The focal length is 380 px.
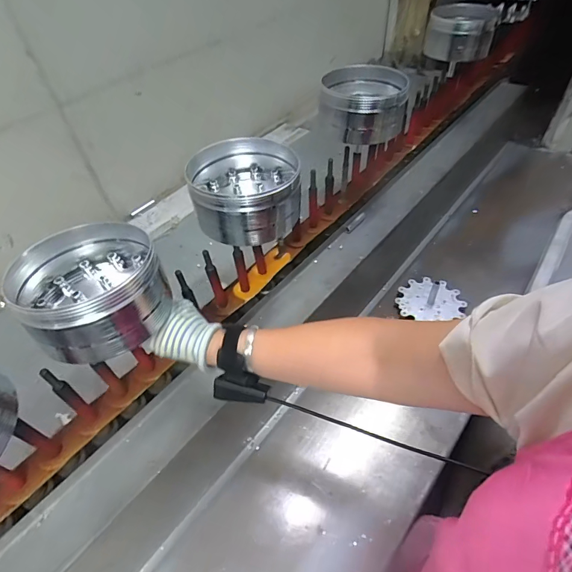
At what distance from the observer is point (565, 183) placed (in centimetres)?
133.6

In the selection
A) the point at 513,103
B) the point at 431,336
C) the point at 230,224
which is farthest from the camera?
the point at 513,103

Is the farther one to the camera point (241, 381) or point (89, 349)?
point (241, 381)

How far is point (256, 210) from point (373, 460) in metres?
0.48

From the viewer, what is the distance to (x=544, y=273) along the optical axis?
839 millimetres

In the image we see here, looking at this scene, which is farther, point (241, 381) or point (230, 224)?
point (230, 224)

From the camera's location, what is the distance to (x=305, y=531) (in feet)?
1.99

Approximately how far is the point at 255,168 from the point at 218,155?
0.07 metres

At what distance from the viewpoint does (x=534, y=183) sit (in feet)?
4.34

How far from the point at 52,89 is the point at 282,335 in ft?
2.11

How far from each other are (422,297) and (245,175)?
51.0 centimetres

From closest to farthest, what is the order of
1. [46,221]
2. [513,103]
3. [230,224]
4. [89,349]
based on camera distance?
[89,349], [230,224], [46,221], [513,103]

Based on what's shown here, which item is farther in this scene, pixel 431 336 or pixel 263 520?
pixel 263 520

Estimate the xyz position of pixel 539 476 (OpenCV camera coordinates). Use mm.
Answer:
(146, 110, 219)

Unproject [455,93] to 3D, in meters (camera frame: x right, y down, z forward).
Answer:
(0.548, -0.622, 1.228)

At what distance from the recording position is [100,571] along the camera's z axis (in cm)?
54.1

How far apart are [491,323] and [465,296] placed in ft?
2.25

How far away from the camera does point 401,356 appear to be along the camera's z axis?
346 mm

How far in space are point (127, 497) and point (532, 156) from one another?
160.5 centimetres

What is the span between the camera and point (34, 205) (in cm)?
70.5

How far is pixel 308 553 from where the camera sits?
588mm

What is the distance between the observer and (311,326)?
1.436 ft

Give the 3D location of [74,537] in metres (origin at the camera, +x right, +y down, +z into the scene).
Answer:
(-0.253, 0.303, 0.456)
